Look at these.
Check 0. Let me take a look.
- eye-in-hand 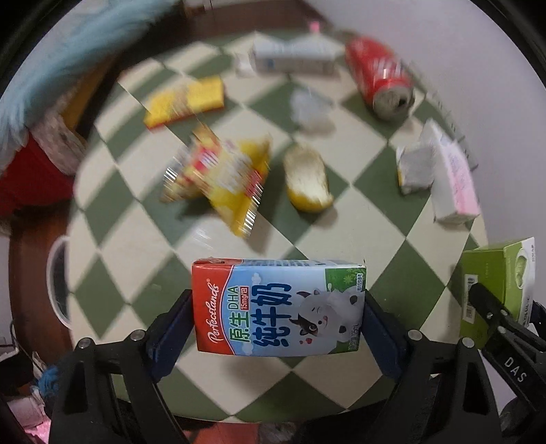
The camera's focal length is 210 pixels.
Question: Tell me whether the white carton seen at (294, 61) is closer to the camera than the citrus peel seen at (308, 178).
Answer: Nope.

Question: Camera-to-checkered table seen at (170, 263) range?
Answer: 0.192 meters.

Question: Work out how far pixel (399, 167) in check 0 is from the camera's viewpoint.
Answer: 0.207 meters.

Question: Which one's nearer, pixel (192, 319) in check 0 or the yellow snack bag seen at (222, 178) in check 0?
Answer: Pixel (192, 319) in check 0.

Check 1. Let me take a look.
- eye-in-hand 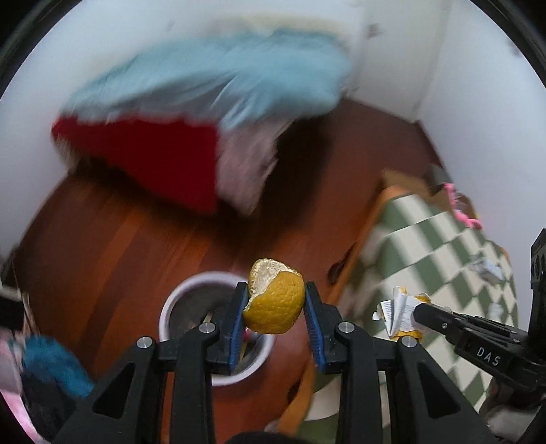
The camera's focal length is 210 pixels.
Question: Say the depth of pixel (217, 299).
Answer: 0.545 meters.

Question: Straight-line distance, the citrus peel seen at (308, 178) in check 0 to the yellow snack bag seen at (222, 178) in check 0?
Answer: 0.080 meters.

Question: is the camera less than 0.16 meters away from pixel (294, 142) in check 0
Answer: Nope.

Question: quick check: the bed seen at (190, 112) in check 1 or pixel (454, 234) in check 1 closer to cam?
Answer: Pixel (454, 234) in check 1.

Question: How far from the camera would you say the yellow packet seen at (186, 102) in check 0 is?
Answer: 0.237 meters.

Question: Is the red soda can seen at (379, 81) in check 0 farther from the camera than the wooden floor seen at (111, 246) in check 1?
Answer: Nope.

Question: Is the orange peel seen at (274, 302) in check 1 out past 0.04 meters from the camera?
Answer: Yep.

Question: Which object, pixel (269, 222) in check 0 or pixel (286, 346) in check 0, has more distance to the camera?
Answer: Pixel (269, 222) in check 0.

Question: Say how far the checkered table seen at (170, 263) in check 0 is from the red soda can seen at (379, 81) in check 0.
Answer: 0.313 meters.

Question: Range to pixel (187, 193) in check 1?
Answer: 0.770 meters.

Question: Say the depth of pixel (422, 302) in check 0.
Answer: 0.175 meters.

